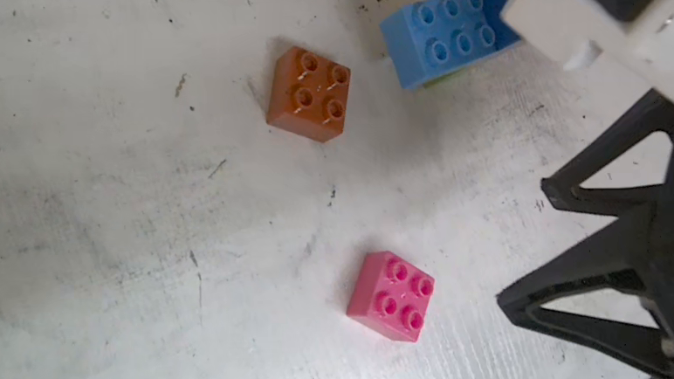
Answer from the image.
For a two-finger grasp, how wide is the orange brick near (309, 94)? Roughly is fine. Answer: The orange brick near (309, 94): about 0.04 m.
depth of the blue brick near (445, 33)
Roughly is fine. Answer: Depth: 0.26 m.
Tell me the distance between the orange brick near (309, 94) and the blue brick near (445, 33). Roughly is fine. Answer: I get 0.07 m.
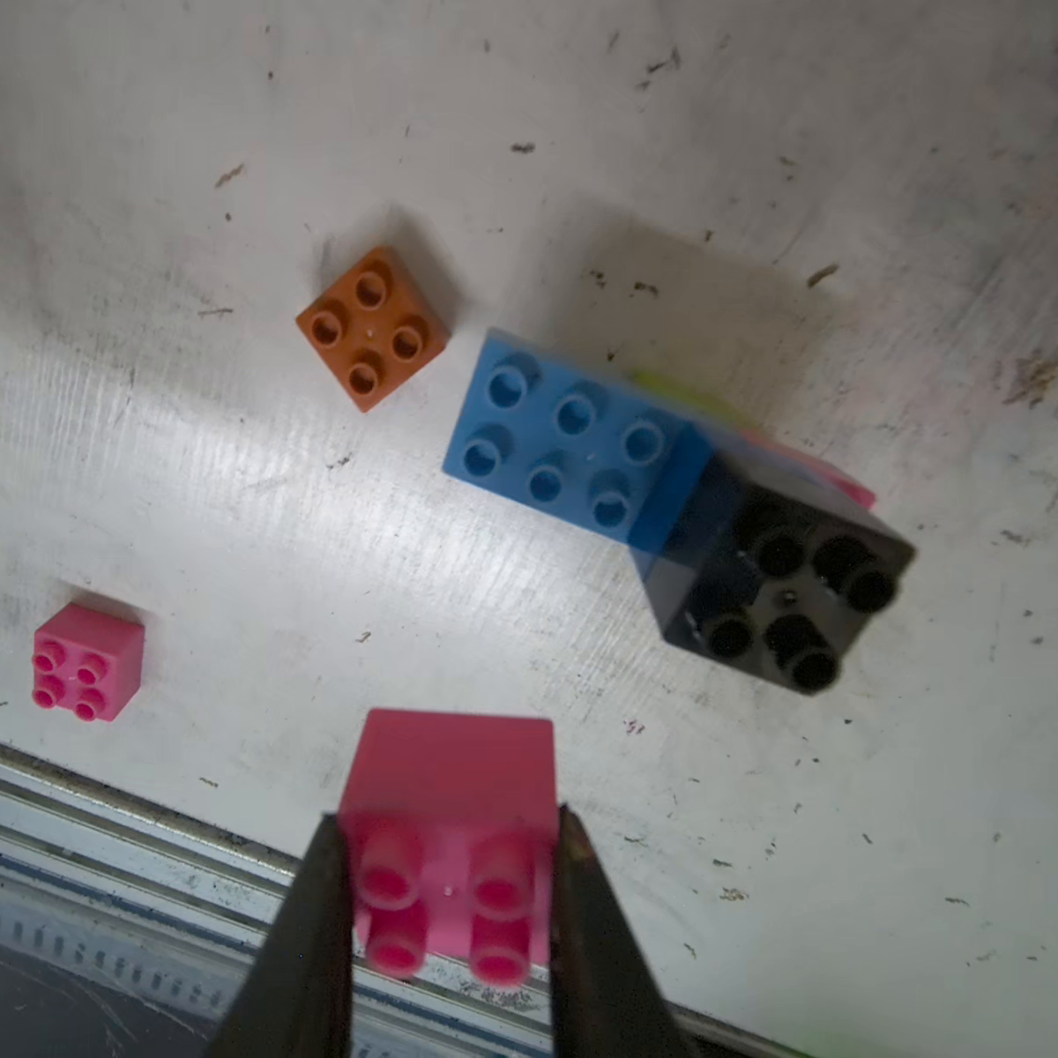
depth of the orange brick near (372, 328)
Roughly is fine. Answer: Depth: 0.17 m.
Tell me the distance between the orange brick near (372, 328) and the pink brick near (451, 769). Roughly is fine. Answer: I get 0.12 m.
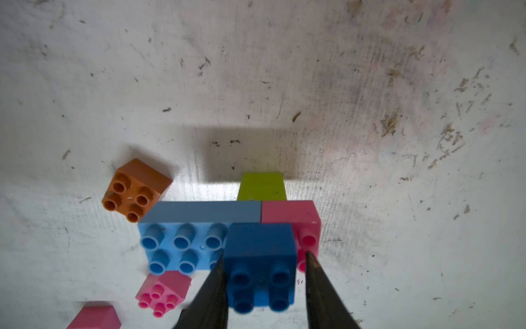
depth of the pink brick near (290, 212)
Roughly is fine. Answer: Depth: 0.10 m.
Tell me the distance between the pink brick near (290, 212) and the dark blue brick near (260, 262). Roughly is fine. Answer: I get 0.03 m.
